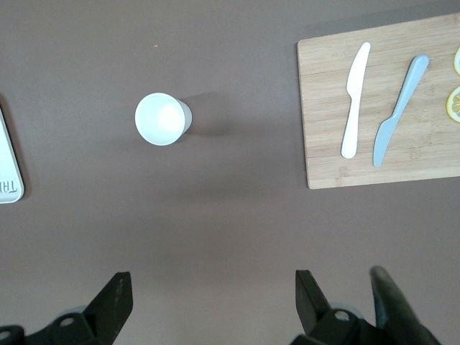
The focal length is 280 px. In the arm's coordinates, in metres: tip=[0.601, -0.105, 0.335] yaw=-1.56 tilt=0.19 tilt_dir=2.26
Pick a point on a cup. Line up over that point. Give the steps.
Cup: pixel (163, 118)
Spot straight below the gripper: (251, 164)
Offset right in the picture ≈ -0.148 m
Offset up in the picture ≈ 0.081 m
Picture right, in the arm's axes = (cos(yaw), sin(yaw)) = (cos(-1.56), sin(-1.56)) = (0.011, -1.000)
Picture up, in the arm's axes = (-sin(yaw), cos(yaw)) = (1.000, 0.011)
Move = offset right × picture right + offset up × picture up = -0.148 × (0.011, -1.000) + 0.081 × (1.000, 0.011) = (0.079, 0.149) m
Target = tip + move = (0.601, -0.105) + (0.079, 0.149) = (0.680, 0.044) m
Length of the move = √(0.079² + 0.149²) = 0.169 m
Already lined up (within 0.02 m)? 0.169 ≥ 0.02, so no
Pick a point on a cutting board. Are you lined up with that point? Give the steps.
Cutting board: pixel (424, 147)
Spot straight below the gripper: (251, 164)
Offset right in the picture ≈ 0.271 m
Offset up in the picture ≈ 0.033 m
Picture right, in the arm's axes = (cos(yaw), sin(yaw)) = (cos(-1.56), sin(-1.56)) = (0.011, -1.000)
Picture up, in the arm's axes = (-sin(yaw), cos(yaw)) = (1.000, 0.011)
Move = offset right × picture right + offset up × picture up = 0.271 × (0.011, -1.000) + 0.033 × (1.000, 0.011) = (0.036, -0.271) m
Target = tip + move = (0.601, -0.105) + (0.036, -0.271) = (0.637, -0.376) m
Length of the move = √(0.036² + (-0.271)²) = 0.273 m
Lined up (within 0.02 m)? 0.273 ≥ 0.02, so no
